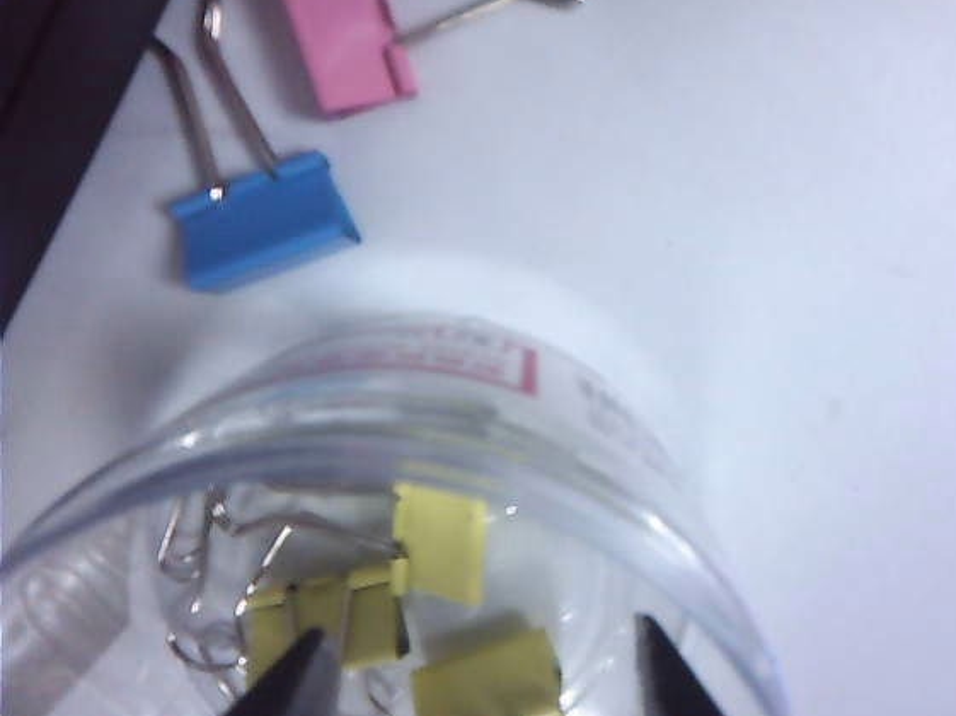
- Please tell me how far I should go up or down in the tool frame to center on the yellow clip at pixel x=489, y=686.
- 0.039 meters down.
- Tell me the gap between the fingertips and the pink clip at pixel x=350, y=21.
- Around 0.089 meters.
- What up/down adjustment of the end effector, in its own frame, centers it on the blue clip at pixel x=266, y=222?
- 0.037 meters up.
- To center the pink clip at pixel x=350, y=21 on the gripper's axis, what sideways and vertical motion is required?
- 0.022 meters left, 0.064 meters up.
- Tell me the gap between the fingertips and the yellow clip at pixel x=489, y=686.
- Around 0.046 meters.
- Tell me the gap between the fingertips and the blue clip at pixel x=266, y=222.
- Around 0.070 meters.
